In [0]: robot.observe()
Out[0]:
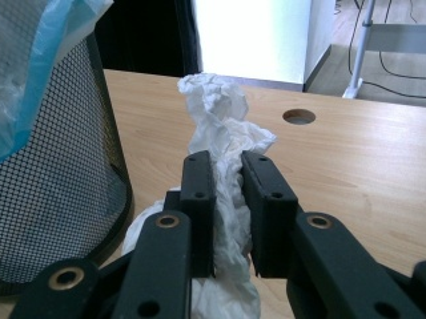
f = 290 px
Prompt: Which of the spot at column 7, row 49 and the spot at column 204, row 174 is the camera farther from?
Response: The spot at column 7, row 49 is more distant.

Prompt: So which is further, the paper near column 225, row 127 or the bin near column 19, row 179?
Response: It's the bin.

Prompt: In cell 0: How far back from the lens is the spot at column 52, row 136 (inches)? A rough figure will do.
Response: 8 in, roughly.

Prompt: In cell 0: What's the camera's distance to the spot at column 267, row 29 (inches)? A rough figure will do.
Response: Roughly 66 in.

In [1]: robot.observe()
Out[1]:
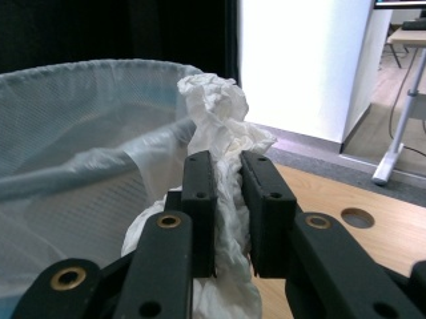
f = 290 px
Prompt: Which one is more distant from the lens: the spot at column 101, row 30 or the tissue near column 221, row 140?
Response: The spot at column 101, row 30 lies farther out.

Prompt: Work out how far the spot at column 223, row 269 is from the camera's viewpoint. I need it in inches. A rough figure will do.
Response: 3 in, roughly.

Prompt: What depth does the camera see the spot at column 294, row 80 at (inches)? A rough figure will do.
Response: The camera is 69 in from the spot at column 294, row 80.

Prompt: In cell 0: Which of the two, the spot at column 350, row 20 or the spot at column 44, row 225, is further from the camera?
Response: The spot at column 350, row 20 lies farther out.

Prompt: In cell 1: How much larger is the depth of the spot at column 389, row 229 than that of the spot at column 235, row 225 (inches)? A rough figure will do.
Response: 14 in, approximately.

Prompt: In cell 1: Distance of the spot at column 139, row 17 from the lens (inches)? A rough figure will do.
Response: Maybe 54 in.

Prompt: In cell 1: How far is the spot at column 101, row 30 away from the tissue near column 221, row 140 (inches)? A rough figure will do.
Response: 55 in or so.

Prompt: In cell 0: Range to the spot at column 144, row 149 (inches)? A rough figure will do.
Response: 17 in or so.

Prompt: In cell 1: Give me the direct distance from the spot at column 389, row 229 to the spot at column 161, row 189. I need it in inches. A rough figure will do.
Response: I'd say 17 in.

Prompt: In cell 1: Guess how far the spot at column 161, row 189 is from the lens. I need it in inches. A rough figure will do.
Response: It's roughly 6 in from the lens.

